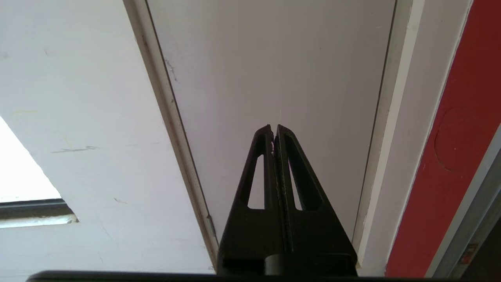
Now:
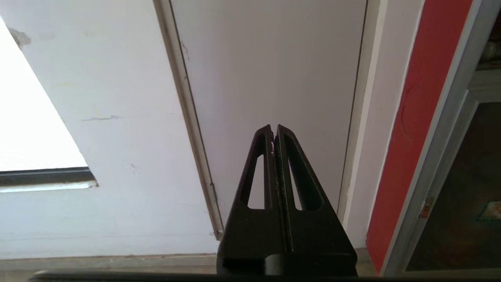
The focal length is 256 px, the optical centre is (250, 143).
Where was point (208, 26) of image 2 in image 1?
[197, 39]
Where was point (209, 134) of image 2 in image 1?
[204, 163]
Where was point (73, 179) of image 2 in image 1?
[51, 213]
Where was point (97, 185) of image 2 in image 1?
[77, 221]
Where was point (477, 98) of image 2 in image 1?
out of view
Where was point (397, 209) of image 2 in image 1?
[429, 249]
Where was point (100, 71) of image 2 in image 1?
[68, 96]
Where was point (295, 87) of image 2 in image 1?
[305, 108]
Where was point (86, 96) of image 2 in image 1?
[54, 124]
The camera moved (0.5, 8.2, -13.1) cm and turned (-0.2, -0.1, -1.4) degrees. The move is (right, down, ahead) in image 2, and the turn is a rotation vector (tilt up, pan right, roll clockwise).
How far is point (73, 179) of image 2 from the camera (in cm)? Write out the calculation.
Same point in image 1: (51, 213)
Lens distortion: small
Without the rotation = (51, 213) rotated by (0.2, 0.1, 1.4) degrees = (50, 207)
Parallax in y = 207 - 179 = 28 px
Pixels from centre = 207 - 143 = 64 px
Depth = (focal length * move down - pixels from centre * move ahead) / parallax = (256 * 8.2 - 64 * (-13.1)) / 28 = (2099.2 - (-838.4)) / 28 = 2937.6 / 28 = 104.9 cm
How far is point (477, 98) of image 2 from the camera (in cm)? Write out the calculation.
Same point in image 1: out of view, so can't triangulate
Depth by eye ~ 54.6 cm
